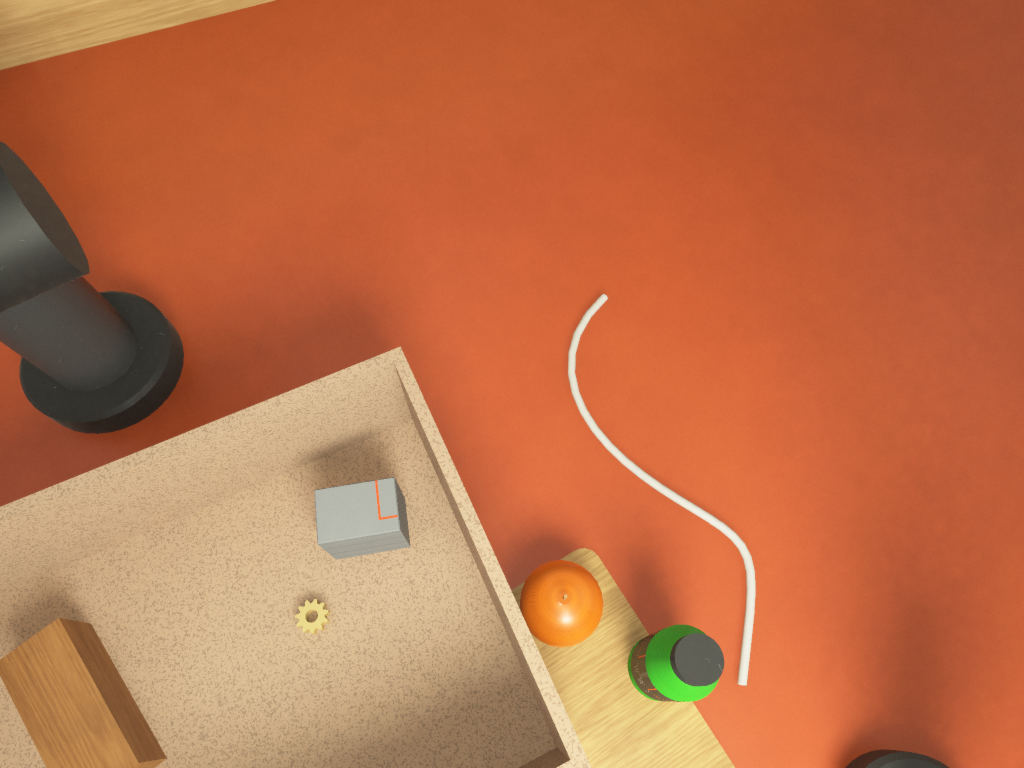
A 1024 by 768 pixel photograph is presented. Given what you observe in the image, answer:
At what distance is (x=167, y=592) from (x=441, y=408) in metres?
0.263

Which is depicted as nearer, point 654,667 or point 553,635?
point 654,667

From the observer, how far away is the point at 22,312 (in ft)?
1.592

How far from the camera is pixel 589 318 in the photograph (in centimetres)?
66.0

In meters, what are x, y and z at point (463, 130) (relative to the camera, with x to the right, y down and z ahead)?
(-0.052, -0.273, 0.758)

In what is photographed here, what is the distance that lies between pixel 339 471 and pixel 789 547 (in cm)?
38.0

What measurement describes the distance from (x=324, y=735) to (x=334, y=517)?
15.9cm

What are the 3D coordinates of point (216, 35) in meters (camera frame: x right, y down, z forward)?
(-0.340, -0.401, 0.812)

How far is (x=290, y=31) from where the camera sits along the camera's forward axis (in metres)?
0.816

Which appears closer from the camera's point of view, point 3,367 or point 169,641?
point 169,641

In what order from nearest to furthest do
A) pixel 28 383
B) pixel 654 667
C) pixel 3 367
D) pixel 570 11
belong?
pixel 654 667 → pixel 28 383 → pixel 3 367 → pixel 570 11

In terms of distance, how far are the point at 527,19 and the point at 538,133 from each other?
17.5 cm

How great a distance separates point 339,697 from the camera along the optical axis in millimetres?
526

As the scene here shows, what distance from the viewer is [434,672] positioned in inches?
21.01

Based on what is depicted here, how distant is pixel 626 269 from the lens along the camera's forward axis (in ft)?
2.259

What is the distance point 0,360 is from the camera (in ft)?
2.104

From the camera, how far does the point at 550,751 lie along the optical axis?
50.7cm

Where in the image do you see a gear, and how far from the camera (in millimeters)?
(306, 613), 542 millimeters
